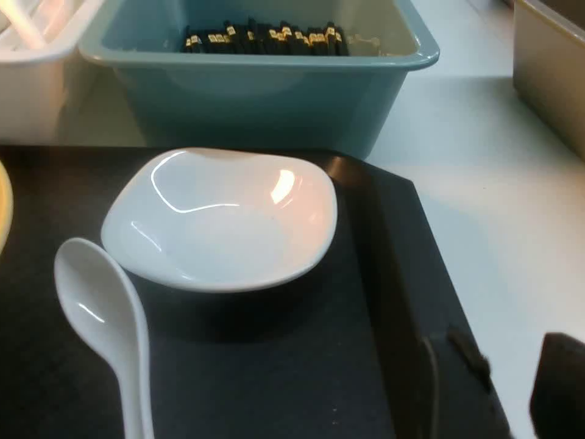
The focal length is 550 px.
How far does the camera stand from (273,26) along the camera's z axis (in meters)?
0.59

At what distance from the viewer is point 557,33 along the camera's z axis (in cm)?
41.3

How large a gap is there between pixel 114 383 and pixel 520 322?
8.11 inches

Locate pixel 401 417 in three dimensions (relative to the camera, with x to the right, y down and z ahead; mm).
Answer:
(45, 82, 227)

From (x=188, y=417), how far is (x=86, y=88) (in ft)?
1.02

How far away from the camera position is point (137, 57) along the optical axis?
344 millimetres

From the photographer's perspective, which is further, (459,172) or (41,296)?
(459,172)

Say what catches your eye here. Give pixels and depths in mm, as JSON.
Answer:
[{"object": "small white dish", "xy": [222, 226], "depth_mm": 329}, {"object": "white spoon", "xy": [100, 310], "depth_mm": 273}]

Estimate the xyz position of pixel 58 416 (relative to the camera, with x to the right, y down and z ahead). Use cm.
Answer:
(-9.7, 8.2, 22.9)

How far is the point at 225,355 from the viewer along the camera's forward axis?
0.26 metres

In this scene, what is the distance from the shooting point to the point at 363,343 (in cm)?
26.4

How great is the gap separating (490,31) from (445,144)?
0.27m

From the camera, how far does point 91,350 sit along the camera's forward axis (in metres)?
0.26

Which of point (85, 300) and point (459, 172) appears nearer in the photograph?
point (85, 300)

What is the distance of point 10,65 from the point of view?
341 mm

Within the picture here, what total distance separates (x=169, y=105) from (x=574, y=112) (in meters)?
0.30

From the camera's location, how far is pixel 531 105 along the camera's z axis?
0.49 meters

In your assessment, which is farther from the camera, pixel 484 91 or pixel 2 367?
pixel 484 91
